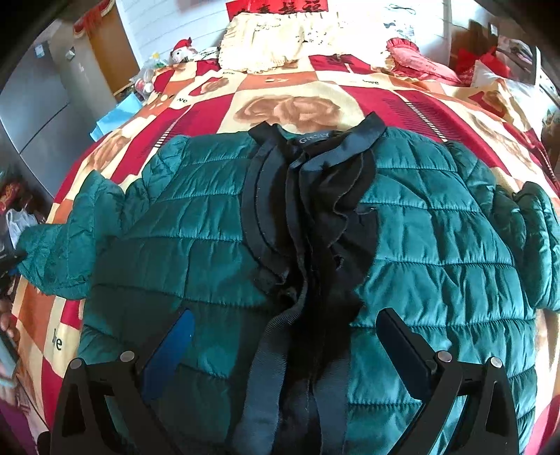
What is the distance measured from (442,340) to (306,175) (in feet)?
0.56

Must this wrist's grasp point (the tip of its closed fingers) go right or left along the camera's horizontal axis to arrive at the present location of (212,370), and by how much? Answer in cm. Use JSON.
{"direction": "left", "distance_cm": 4.4}

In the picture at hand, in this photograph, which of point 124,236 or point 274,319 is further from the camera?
point 124,236

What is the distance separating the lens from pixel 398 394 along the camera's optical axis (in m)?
0.09

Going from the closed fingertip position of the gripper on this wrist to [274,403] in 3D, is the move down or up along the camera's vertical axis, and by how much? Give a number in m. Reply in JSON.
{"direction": "down", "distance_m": 0.051}

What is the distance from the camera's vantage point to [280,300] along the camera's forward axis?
132 millimetres

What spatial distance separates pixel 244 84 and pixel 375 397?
2.378 ft

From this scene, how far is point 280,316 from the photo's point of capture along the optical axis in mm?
118

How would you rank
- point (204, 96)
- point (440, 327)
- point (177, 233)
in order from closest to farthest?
point (440, 327)
point (177, 233)
point (204, 96)

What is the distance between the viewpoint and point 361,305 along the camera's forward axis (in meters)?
0.13

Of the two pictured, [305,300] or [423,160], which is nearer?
[305,300]

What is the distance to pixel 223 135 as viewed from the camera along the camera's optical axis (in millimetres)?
247

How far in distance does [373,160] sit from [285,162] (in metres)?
0.09

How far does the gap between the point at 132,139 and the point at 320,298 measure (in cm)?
56.4

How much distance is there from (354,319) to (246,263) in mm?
83

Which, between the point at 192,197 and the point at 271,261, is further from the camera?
the point at 192,197

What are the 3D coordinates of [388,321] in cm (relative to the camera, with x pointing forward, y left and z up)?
(9.1, -5.2, -3.5)

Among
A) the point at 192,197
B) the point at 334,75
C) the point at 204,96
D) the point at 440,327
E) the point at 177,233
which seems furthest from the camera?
the point at 334,75

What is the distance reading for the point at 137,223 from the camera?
192mm

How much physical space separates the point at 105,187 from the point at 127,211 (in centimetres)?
6.4

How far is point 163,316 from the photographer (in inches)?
5.38

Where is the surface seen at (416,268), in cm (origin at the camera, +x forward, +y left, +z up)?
(13.5, -9.8, -1.5)

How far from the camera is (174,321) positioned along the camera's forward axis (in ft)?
0.29

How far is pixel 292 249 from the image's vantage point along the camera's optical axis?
0.15m

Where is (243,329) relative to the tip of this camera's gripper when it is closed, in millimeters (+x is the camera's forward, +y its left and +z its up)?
(-3, 25, -14)

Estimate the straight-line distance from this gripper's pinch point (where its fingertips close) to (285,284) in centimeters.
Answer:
1.5

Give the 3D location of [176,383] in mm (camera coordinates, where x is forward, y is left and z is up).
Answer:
(108, 69, -88)
